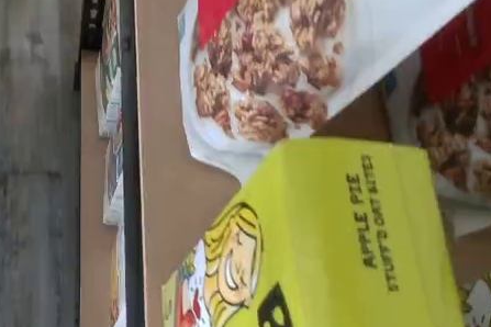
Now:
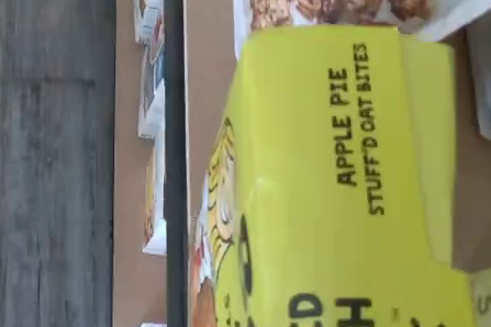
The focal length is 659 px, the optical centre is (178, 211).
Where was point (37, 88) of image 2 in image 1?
[5, 180]
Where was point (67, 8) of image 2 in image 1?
[34, 106]
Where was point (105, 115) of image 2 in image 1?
[71, 205]
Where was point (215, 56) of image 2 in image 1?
[167, 129]
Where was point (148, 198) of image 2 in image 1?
[113, 281]
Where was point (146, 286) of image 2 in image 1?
out of view
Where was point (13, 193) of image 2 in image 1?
out of view
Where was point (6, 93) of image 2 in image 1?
out of view
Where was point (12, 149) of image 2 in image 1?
out of view
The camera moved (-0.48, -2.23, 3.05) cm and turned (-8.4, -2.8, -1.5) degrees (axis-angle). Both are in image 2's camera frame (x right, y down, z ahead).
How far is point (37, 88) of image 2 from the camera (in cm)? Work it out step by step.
Match in image 1: (5, 180)
Lens distortion: small
Corrected for the turn = (5, 180) rotated by (8.4, 2.8, 1.5) degrees = (38, 79)
Disparity in y = 79 - 88 = -9 px, too small to triangulate
Depth by eye ≈ 108.6 cm
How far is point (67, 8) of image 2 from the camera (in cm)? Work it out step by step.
Match in image 1: (34, 106)
Lens distortion: small
Corrected for the turn = (34, 106) rotated by (8.4, 2.8, 1.5) degrees = (67, 2)
Disparity in y = 2 - 8 = -6 px, too small to triangulate
Depth by eye ≈ 113.3 cm
